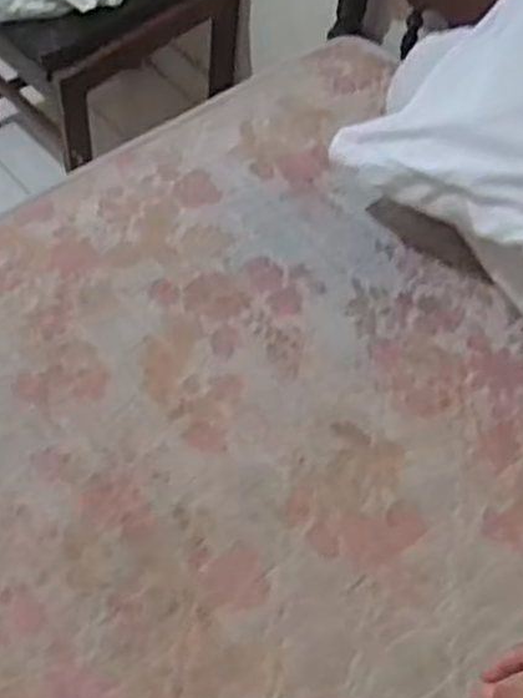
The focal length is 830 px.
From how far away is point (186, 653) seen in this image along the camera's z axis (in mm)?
898

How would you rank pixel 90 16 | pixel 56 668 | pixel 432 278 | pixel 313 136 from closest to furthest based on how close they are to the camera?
pixel 56 668 → pixel 432 278 → pixel 313 136 → pixel 90 16

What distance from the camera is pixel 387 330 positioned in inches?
45.63

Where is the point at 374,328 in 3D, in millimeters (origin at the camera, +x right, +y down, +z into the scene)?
(154, -28, 1160)

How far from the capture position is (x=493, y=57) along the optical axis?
1.074 meters

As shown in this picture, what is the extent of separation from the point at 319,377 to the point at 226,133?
477 millimetres

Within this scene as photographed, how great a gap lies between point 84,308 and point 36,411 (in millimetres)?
173

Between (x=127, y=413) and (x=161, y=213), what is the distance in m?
0.356

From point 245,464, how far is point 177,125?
604 mm

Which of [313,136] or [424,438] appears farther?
[313,136]

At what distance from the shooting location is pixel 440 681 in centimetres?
90.1

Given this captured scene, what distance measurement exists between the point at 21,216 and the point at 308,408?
0.527m

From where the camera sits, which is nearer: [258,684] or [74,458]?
[258,684]

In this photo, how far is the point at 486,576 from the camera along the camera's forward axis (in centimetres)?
97.0

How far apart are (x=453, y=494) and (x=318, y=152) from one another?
606 mm

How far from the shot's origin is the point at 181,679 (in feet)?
2.905

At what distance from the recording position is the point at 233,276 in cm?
120.4

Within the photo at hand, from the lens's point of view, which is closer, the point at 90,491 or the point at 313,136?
the point at 90,491

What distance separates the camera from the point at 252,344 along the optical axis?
1.132 meters

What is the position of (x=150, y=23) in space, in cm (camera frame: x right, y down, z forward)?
(-23.7, -68.6, 176.4)

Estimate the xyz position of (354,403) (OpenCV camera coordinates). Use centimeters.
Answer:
(12.0, 7.1, 109.3)

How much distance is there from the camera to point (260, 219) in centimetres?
127.4

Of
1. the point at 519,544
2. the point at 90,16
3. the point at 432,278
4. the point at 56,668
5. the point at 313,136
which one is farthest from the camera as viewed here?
the point at 90,16
